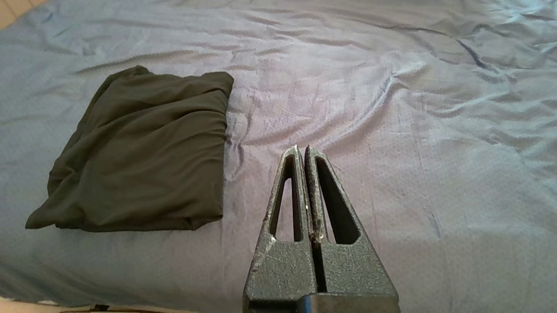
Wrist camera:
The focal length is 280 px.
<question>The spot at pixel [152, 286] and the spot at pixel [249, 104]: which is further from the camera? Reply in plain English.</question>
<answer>In terms of distance to the camera, between the spot at pixel [152, 286] and the spot at pixel [249, 104] the larger belongs to the spot at pixel [249, 104].</answer>
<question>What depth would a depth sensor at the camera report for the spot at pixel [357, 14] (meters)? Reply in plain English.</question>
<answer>The spot at pixel [357, 14] lies at roughly 0.736 m from the camera.</answer>
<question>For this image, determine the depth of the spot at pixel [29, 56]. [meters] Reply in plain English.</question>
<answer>Relative to the camera, the spot at pixel [29, 56] sits at a depth of 0.573 m.</answer>
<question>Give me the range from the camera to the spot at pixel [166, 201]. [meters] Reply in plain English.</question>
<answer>The spot at pixel [166, 201] has a depth from the camera of 0.340 m.</answer>
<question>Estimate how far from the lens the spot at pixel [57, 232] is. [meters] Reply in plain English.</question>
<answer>The spot at pixel [57, 232] is at a depth of 0.364 m.</answer>
